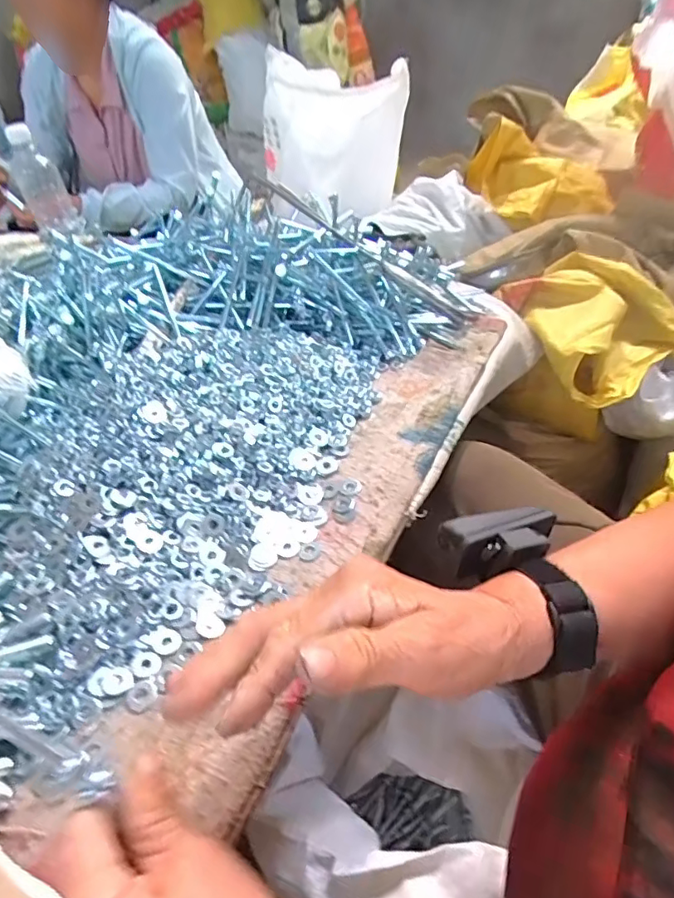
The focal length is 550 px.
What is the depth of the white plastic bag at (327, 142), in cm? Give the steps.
Endpoints: (269, 46), (388, 205)
Physical span ≈ 44.5 cm
Span in the image = √((388 - 269)² + (205 - 46)²) = 199 px
Depth = focal length · physical span / span in the image = 550 · 44.5 / 199 = 123.0 cm
